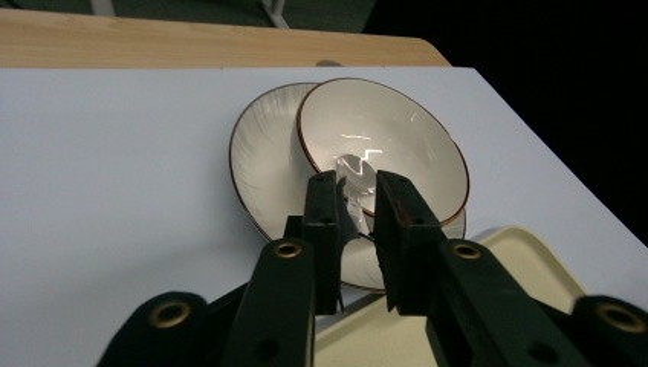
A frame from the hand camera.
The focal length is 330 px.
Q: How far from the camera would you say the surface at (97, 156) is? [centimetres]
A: 20.6 cm
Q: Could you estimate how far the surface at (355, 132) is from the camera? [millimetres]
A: 235 mm
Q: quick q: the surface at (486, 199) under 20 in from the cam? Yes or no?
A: yes
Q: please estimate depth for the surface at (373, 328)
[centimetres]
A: 20.2 cm
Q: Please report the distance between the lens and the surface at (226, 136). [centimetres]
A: 25.3 cm
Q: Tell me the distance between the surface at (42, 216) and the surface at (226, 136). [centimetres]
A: 12.1 cm
